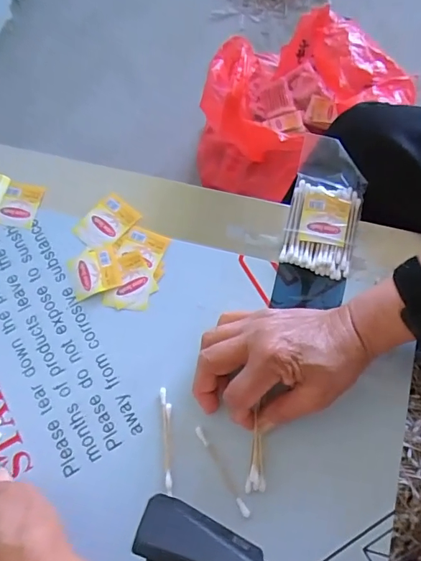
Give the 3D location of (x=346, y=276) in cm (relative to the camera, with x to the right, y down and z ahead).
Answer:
(11.9, -0.3, 37.9)

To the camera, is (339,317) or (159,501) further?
(339,317)

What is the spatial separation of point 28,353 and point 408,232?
1.134ft

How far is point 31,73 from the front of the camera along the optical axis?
3.589ft

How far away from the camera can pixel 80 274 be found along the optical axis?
399 mm

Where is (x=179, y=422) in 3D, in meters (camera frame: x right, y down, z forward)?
(-0.024, 0.112, 0.356)

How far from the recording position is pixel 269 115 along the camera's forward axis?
80.6cm

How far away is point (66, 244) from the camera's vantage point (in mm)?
411

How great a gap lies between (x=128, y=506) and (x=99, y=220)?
0.24 metres

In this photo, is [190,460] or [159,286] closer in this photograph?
[190,460]

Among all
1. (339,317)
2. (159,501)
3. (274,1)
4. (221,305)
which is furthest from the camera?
(274,1)

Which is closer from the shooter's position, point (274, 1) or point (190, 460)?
point (190, 460)

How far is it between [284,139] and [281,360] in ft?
1.45

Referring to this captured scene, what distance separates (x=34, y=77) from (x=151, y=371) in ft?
3.24

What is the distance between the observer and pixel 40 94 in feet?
3.62

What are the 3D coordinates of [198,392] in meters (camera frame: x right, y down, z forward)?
(-0.009, 0.086, 0.344)

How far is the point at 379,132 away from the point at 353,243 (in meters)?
0.10

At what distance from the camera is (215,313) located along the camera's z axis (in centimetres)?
38.4

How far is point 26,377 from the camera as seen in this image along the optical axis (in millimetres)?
381

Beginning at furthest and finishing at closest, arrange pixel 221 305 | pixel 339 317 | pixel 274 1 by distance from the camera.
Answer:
pixel 274 1, pixel 221 305, pixel 339 317

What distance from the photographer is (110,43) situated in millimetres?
1126

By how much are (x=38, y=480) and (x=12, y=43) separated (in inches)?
42.66

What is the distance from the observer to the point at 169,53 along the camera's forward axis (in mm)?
1101
